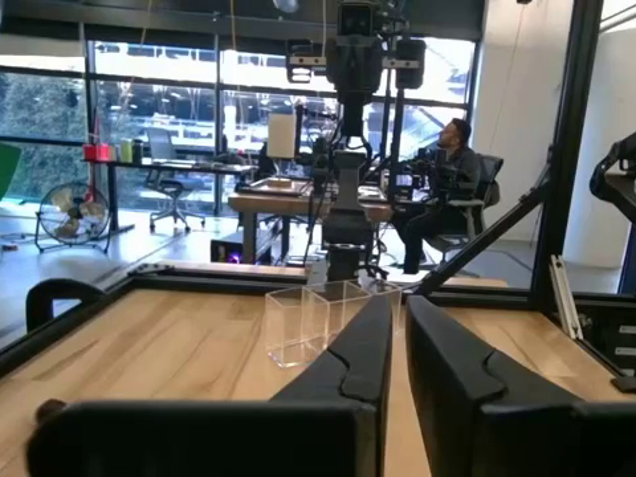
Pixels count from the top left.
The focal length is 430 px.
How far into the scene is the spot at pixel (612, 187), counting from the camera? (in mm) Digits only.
798
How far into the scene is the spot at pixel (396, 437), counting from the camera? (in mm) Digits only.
405
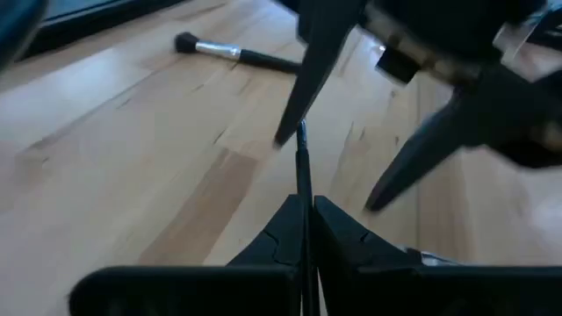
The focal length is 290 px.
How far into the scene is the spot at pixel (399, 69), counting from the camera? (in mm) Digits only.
156
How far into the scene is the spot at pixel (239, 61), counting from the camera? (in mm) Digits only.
287
